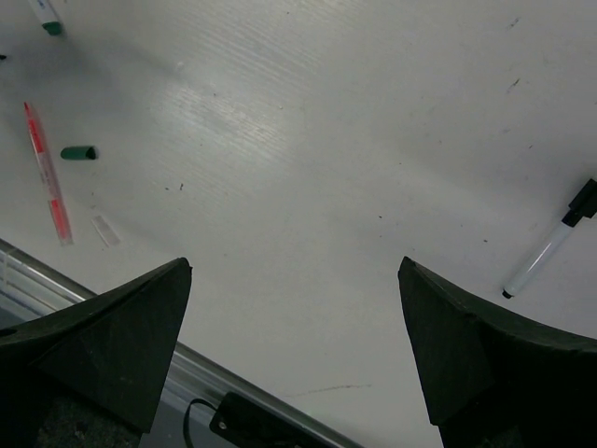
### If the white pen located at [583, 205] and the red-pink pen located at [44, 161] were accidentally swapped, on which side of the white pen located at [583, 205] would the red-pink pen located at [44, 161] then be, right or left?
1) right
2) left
1)

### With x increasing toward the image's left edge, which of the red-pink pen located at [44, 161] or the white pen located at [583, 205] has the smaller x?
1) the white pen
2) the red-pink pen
1)

